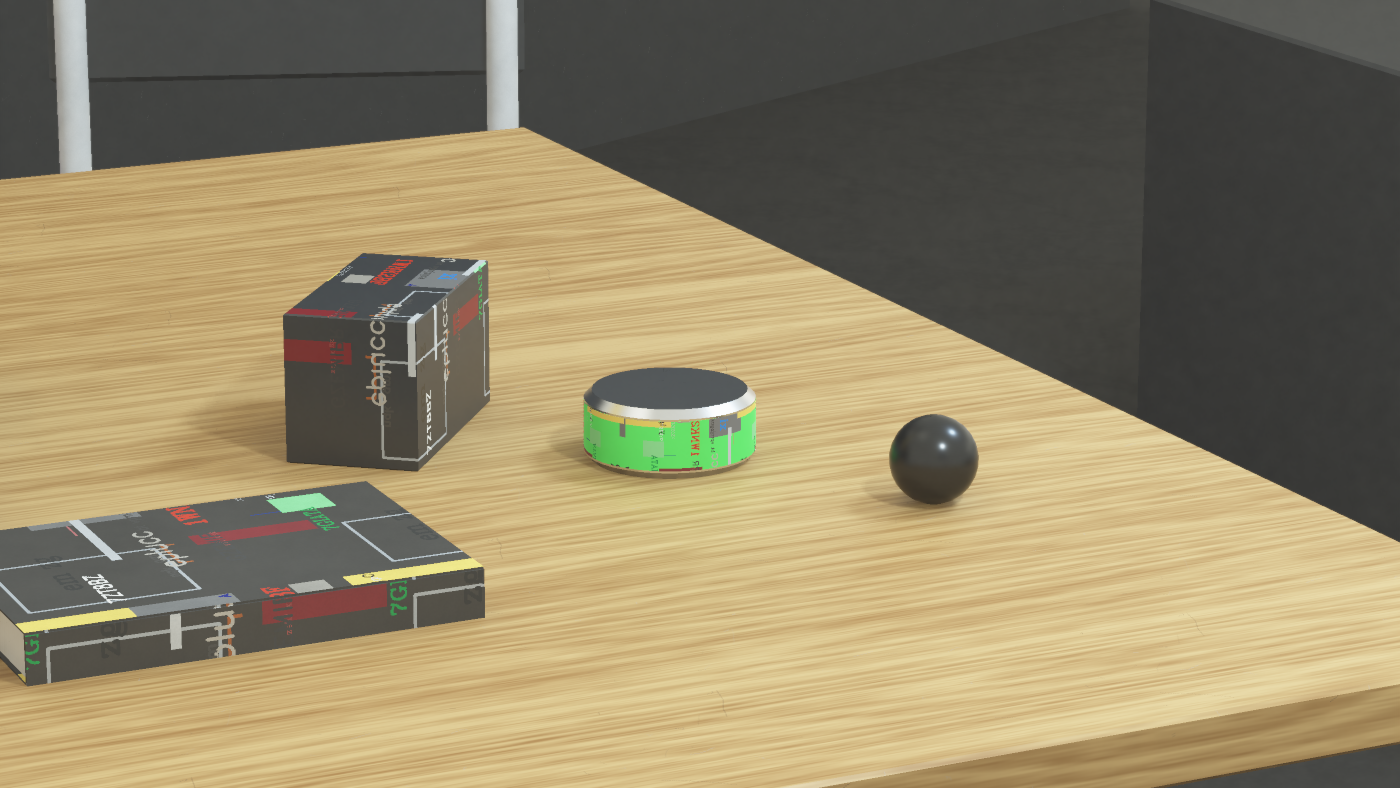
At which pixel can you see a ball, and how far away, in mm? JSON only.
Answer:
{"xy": [933, 459], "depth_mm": 1979}

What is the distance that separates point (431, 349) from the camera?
2.061 meters

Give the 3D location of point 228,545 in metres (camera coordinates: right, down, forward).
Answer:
(-0.209, 0.067, 1.864)

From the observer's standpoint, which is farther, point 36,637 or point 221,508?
point 221,508

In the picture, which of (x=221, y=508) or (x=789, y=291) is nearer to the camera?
(x=221, y=508)

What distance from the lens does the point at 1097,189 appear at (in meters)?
5.739

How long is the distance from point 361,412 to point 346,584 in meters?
0.250

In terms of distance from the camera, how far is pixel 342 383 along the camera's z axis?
2049mm

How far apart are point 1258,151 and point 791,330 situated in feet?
6.858

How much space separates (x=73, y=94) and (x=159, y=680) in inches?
78.83

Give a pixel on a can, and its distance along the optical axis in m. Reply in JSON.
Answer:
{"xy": [669, 422], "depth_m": 2.030}

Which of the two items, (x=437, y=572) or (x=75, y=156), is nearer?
(x=437, y=572)

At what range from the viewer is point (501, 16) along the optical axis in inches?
146.56

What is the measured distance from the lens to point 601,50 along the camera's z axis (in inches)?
235.26

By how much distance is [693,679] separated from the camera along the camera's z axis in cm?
176.5

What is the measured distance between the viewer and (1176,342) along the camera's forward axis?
4.512 m

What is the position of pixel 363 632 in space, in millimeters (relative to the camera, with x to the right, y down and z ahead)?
(-146, 103, 1818)

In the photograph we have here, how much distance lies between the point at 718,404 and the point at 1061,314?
308.3 cm

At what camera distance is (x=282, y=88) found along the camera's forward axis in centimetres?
548.1
